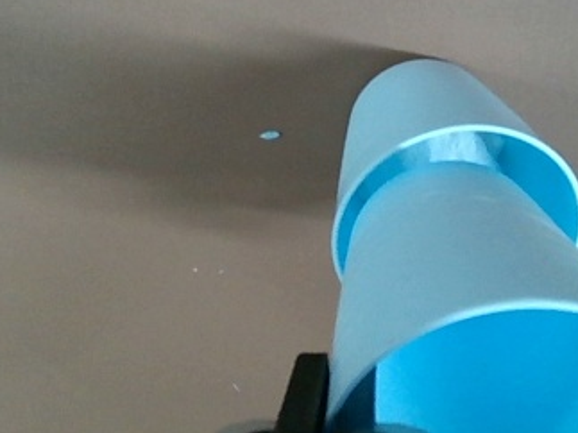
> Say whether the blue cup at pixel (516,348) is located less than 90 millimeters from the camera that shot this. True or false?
False
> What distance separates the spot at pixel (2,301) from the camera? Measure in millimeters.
Looks like 325 millimeters.
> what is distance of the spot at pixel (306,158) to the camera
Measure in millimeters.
284 millimeters or so.
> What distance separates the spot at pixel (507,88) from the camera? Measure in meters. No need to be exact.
Depth: 0.26 meters.
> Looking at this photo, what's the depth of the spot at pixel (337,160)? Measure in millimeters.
Approximately 284 millimeters.
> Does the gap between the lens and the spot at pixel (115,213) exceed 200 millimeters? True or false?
True
